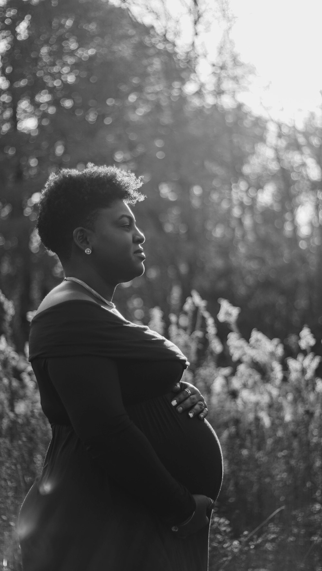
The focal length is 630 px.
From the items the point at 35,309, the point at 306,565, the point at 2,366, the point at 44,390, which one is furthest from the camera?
the point at 35,309

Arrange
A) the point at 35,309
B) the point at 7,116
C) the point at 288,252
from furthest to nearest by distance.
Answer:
the point at 288,252 → the point at 7,116 → the point at 35,309

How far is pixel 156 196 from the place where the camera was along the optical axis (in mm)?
13578

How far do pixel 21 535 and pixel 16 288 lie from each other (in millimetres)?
12365

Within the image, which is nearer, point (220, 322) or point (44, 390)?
point (44, 390)

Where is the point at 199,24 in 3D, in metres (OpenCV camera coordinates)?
(0.99, -6.74, 16.23)

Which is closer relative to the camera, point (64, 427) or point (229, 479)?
point (64, 427)

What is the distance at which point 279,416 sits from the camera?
16.4 feet

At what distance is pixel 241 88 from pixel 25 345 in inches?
563

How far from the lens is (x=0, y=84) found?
13.4m

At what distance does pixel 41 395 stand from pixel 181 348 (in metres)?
3.31

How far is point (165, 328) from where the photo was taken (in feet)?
31.4

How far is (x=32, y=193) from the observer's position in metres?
12.4

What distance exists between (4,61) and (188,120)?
186 inches

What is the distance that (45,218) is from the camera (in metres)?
2.20

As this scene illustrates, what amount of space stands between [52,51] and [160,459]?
40.7 ft

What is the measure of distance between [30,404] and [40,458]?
0.62 m

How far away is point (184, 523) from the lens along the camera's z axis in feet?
6.46

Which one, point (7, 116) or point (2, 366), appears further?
point (7, 116)

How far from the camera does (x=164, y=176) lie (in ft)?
47.5

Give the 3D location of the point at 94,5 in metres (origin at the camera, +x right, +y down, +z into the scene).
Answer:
(-1.41, -5.94, 13.34)

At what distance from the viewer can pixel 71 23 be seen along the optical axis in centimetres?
1330

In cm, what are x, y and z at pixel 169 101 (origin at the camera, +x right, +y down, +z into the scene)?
(22, -458, 1565)
